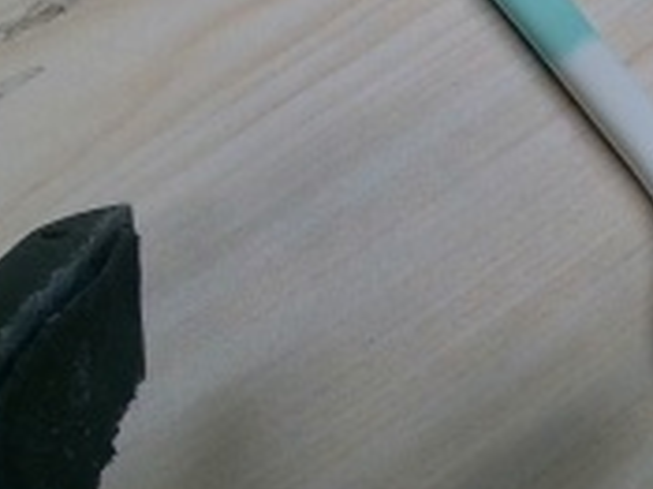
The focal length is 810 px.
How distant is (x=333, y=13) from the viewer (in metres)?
0.15

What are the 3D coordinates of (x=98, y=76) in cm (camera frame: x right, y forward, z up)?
(-4.1, 14.9, 3.1)

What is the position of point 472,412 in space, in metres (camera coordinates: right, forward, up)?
(0.022, 0.122, -0.025)

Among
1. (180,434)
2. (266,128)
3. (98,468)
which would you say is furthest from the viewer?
(266,128)

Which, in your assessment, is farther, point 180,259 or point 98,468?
point 180,259

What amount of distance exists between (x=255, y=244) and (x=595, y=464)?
6.3cm

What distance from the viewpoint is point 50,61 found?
0.494 feet

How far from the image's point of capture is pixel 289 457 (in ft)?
0.40

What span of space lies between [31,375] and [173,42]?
9.4cm

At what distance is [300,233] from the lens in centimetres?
13.5

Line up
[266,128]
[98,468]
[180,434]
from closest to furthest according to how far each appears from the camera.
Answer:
[98,468] < [180,434] < [266,128]

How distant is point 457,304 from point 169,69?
0.222 ft

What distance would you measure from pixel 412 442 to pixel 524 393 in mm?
19

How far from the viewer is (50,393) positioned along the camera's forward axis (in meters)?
0.07

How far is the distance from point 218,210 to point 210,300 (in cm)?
1.6

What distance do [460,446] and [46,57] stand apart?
0.10 meters

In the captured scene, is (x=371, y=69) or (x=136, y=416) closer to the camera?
(x=136, y=416)

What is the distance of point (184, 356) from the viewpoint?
0.13 metres

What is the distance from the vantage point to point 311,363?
0.13 metres

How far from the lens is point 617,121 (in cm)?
13.8

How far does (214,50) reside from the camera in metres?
0.15

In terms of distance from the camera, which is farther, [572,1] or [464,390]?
[572,1]

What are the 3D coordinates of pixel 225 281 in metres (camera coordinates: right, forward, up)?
(-0.016, 0.132, -0.006)
